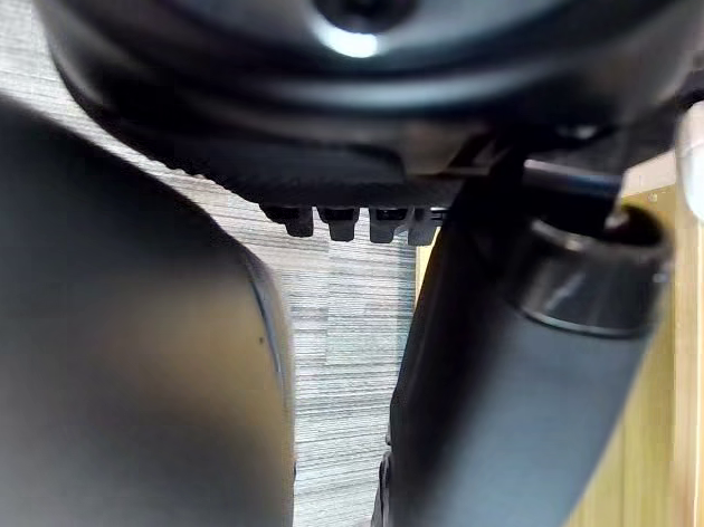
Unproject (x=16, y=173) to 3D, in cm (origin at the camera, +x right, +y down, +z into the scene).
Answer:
(-6.3, -1.7, 6.4)

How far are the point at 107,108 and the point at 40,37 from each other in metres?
0.615

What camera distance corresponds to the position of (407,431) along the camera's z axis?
5.5cm

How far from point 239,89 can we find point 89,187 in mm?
56

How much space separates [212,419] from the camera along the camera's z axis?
4.51 inches

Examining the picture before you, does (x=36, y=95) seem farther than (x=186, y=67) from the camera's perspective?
Yes

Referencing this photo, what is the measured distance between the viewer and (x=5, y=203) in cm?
6.1

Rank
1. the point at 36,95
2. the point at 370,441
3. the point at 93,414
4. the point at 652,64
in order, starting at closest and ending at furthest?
the point at 652,64 → the point at 93,414 → the point at 36,95 → the point at 370,441

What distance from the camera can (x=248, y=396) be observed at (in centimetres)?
9.7

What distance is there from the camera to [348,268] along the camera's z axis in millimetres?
581

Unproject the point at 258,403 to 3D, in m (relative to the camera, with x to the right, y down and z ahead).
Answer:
(-0.029, 0.043, 0.101)

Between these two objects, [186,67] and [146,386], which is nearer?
[186,67]

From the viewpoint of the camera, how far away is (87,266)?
8.2cm

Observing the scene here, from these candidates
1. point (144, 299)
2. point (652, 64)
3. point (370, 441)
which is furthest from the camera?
point (370, 441)

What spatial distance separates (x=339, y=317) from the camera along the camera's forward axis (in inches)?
22.44

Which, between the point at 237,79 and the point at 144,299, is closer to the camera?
the point at 237,79

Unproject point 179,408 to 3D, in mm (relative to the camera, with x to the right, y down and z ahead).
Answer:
(-54, 46, 104)

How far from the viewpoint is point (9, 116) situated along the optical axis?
0.071 metres

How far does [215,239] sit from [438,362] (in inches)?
3.31

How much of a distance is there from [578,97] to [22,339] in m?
0.113

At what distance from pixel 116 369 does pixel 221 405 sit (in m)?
0.040

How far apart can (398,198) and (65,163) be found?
0.072m

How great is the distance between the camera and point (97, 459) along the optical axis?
78 mm
